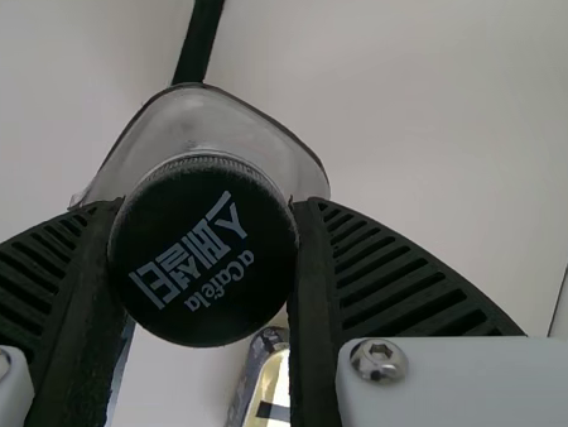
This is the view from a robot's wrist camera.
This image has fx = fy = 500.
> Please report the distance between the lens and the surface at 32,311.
The depth is 7.9 cm.
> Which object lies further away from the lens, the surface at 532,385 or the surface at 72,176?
I'd go with the surface at 72,176.
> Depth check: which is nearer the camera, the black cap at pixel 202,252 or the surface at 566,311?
The black cap at pixel 202,252 is closer.
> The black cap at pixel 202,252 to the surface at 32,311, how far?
My estimate is 3.2 cm.
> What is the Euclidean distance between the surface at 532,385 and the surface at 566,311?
They're about 37.8 cm apart.
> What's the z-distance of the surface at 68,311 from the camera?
Its depth is about 8.0 cm.
